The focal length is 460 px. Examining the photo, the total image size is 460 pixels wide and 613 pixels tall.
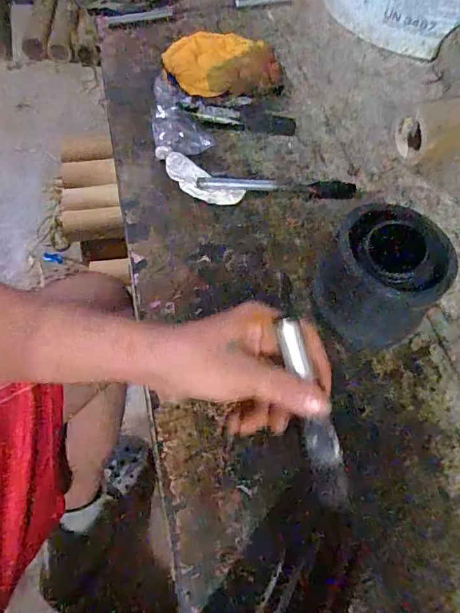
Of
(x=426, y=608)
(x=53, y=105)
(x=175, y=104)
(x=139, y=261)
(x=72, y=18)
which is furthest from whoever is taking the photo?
(x=53, y=105)

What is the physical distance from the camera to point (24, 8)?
4.353 ft

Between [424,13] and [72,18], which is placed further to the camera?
[72,18]

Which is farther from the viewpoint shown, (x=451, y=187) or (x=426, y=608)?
(x=451, y=187)

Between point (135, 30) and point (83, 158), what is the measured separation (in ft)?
1.48

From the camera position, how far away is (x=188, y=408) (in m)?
0.40

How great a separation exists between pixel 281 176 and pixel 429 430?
1.019 feet

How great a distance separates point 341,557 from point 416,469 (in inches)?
3.78

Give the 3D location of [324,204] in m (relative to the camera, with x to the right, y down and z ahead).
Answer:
(0.110, -0.122, 0.526)

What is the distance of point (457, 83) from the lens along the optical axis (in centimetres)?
62.4

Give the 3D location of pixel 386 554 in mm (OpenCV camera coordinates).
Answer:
(119, 187, 368)

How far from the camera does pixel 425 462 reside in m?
0.40

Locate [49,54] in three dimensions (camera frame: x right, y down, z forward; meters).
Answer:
(-0.579, -0.810, 1.403)

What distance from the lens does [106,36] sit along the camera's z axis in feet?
2.25

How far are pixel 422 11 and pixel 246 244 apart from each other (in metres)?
0.47

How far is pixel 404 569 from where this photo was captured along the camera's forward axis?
0.36 m

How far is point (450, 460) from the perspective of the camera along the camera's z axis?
40.7cm

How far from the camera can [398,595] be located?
1.174ft

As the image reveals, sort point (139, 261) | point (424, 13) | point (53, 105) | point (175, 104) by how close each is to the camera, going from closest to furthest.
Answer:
point (139, 261) → point (175, 104) → point (424, 13) → point (53, 105)

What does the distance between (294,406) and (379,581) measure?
155mm

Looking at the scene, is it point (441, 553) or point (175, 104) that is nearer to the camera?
point (441, 553)

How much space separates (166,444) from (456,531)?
0.24 meters

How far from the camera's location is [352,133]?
58.7cm
